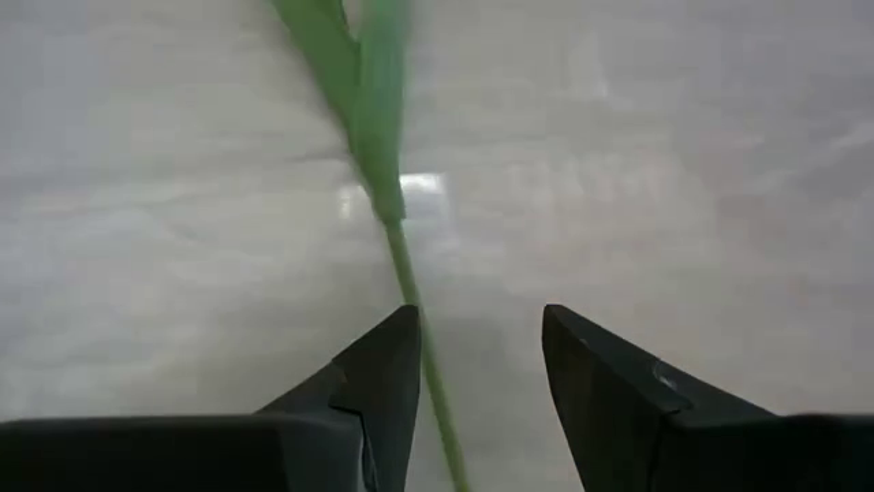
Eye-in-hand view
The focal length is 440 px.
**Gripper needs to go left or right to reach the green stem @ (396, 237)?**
That's left.

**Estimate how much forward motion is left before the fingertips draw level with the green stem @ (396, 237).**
About 4 cm.

